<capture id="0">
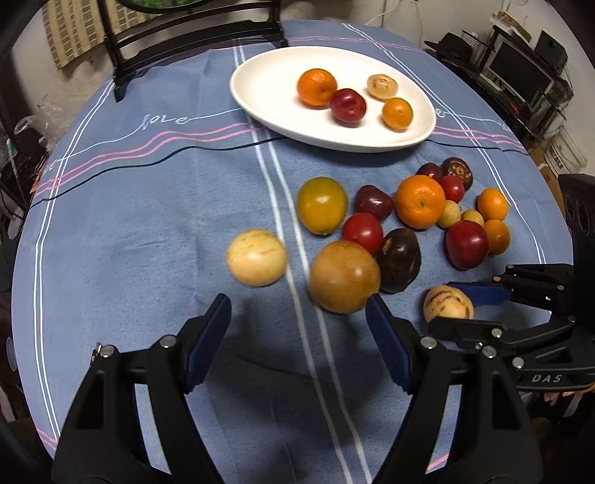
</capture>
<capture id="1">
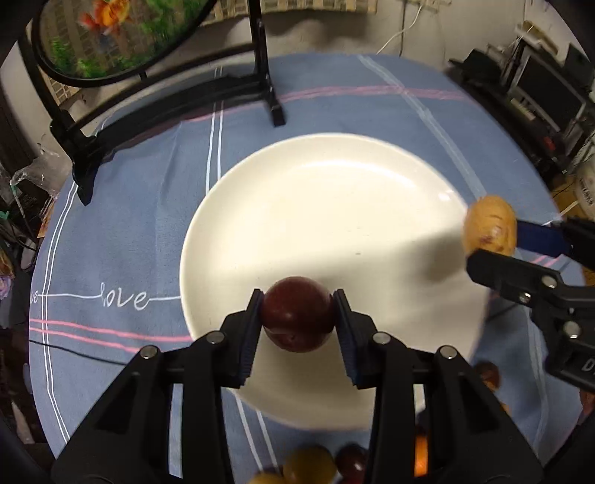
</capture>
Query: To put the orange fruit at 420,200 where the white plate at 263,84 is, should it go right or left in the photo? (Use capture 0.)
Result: Left.
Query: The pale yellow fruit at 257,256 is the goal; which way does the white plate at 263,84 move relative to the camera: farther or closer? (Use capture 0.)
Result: Closer.
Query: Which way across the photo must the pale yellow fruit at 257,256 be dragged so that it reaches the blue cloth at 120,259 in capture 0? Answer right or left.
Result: Left.
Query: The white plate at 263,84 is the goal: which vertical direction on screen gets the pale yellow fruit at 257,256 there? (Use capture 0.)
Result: Up.
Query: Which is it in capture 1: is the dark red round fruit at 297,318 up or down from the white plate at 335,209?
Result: Down.
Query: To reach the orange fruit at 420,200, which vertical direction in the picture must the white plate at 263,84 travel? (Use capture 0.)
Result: Down.
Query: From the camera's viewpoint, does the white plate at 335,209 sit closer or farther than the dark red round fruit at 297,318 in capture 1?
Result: Farther.
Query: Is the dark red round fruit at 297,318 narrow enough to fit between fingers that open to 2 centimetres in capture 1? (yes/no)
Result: No.
